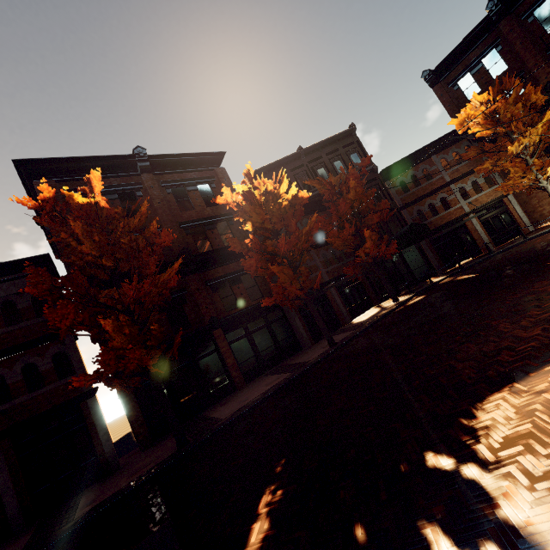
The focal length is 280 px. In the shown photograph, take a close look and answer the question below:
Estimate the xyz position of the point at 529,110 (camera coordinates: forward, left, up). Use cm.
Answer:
(1711, -1585, 1024)

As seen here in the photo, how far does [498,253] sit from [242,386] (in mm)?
18765

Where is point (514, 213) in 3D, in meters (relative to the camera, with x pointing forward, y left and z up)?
(21.06, -18.33, 4.71)

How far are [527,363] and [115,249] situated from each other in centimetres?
1157

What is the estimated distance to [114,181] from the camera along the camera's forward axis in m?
16.0

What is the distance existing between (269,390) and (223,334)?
482 cm

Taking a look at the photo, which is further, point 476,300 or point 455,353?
point 476,300

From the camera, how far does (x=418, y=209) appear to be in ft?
74.3

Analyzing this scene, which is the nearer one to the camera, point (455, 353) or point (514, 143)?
point (455, 353)

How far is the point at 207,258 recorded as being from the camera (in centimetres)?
1659

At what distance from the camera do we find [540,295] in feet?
26.1

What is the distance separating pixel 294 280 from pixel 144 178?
11153 mm

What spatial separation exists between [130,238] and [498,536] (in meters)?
11.5

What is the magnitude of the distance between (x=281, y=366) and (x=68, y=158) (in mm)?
16153

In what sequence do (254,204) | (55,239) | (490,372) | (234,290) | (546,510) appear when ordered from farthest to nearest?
(234,290) > (254,204) > (55,239) > (490,372) > (546,510)

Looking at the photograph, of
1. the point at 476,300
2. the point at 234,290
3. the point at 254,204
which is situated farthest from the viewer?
the point at 234,290

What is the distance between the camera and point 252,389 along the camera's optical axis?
13617mm

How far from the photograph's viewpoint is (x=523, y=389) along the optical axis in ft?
14.6

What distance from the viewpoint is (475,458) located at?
3.62m

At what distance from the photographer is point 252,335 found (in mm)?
16578

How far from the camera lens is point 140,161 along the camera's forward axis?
16672mm

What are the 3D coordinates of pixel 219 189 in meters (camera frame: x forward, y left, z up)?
(19.42, 3.91, 6.04)

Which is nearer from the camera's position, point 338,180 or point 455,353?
point 455,353
